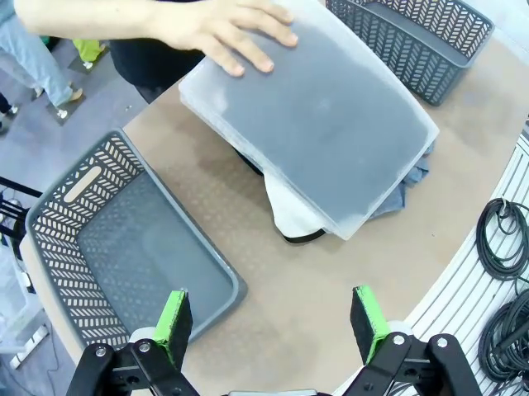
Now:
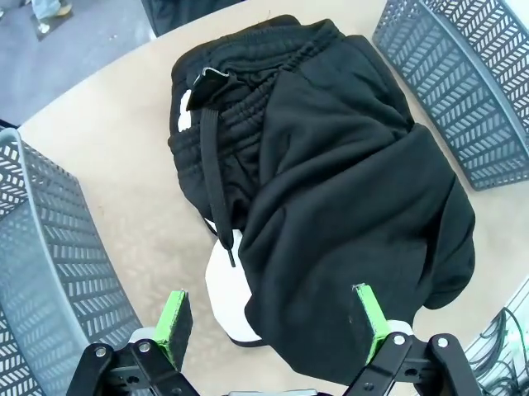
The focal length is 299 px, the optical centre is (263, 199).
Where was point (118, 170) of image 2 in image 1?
[183, 157]
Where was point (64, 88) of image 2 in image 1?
hidden
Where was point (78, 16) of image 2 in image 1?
[90, 97]
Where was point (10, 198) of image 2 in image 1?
[103, 193]
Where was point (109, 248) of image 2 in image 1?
[187, 207]
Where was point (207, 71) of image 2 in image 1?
hidden
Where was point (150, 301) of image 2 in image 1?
[224, 233]
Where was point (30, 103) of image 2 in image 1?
hidden
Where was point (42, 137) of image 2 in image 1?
hidden
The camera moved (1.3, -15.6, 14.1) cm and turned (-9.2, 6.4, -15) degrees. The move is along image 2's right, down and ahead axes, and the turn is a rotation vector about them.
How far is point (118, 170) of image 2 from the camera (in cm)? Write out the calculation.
Same point in image 1: (183, 157)
Lens distortion: too large to triangulate
Depth by eye ≈ 32.3 cm
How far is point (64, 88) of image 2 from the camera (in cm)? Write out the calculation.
Same point in image 1: hidden, so can't triangulate
Depth by eye ≈ 124.6 cm
